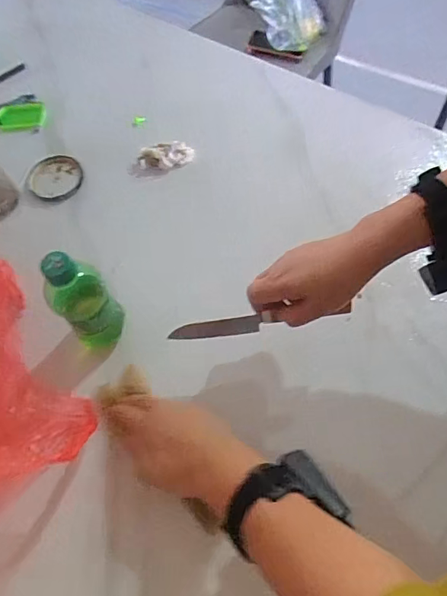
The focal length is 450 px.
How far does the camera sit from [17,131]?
29.63 inches

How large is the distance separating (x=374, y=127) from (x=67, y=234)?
504 millimetres

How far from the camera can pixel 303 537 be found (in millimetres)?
314

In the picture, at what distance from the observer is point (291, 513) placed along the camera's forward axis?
1.069ft

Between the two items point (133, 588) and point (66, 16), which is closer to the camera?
point (133, 588)

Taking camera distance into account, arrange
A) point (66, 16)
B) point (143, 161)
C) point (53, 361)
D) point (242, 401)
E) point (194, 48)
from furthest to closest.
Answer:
point (66, 16)
point (194, 48)
point (143, 161)
point (53, 361)
point (242, 401)

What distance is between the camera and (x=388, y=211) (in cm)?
40.6

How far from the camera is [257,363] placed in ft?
1.759

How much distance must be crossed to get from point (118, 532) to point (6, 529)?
0.406ft

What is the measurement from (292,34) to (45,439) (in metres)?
1.238

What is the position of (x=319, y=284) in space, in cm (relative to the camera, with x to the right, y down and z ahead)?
(9.0, -1.3, 42.2)

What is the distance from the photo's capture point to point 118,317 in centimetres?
53.9

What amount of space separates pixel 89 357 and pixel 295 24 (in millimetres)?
1139

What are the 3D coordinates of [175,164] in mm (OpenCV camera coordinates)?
(-73, -201, 678)

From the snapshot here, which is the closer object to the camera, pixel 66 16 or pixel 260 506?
pixel 260 506

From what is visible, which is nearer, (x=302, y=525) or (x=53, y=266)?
(x=302, y=525)

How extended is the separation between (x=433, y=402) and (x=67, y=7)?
3.462ft

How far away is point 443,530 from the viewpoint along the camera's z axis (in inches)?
17.37

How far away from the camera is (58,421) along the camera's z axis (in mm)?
489

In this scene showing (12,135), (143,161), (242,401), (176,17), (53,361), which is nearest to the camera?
(242,401)

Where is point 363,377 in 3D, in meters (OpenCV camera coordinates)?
(0.162, 0.092, 0.521)

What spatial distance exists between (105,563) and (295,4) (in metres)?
1.439

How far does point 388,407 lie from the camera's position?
0.497 metres
